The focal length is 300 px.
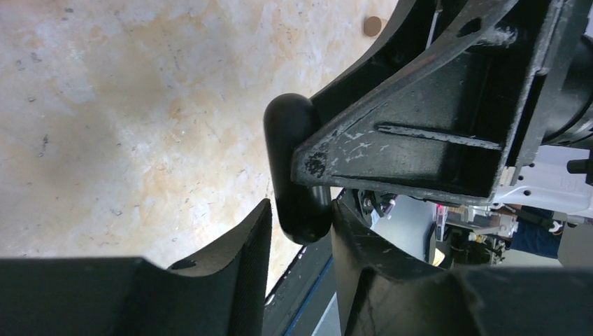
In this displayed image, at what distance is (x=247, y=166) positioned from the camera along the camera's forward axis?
0.259 metres

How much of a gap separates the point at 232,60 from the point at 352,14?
201 mm

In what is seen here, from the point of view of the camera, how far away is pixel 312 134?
4.70 inches

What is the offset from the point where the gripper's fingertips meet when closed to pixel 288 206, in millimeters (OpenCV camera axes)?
(-5, -3, -24)

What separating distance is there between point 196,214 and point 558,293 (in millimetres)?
220

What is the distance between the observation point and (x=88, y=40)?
15.3 cm

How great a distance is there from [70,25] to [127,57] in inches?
1.12

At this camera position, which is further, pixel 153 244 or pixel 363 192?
pixel 363 192

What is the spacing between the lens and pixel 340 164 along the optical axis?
0.374ft

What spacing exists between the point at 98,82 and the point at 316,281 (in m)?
0.319

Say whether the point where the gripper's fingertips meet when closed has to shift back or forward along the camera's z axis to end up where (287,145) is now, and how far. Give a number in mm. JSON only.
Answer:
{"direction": "back", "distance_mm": 32}

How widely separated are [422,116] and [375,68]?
0.045m

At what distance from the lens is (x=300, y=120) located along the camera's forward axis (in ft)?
0.383

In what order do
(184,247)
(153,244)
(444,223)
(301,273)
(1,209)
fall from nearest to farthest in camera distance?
1. (1,209)
2. (153,244)
3. (184,247)
4. (301,273)
5. (444,223)

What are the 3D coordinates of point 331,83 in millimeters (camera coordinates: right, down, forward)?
(15, -42, 150)

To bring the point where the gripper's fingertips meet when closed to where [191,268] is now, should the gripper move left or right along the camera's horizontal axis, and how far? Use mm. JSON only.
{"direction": "left", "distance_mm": 25}

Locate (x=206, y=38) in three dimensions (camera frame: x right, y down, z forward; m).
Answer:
(-0.066, -0.090, 0.208)

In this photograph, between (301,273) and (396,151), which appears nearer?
(396,151)

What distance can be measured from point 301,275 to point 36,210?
0.265m

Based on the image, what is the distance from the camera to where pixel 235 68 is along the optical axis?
0.763 feet

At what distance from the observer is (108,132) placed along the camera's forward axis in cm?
16.8

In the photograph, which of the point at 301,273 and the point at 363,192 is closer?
the point at 301,273

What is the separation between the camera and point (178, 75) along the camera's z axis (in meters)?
0.196

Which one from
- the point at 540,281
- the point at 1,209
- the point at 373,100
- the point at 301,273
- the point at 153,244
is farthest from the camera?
the point at 301,273

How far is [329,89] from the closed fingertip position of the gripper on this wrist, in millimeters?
59

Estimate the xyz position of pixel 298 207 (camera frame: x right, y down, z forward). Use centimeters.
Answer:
(-0.1, 1.6, 12.4)

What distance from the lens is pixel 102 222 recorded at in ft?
0.566
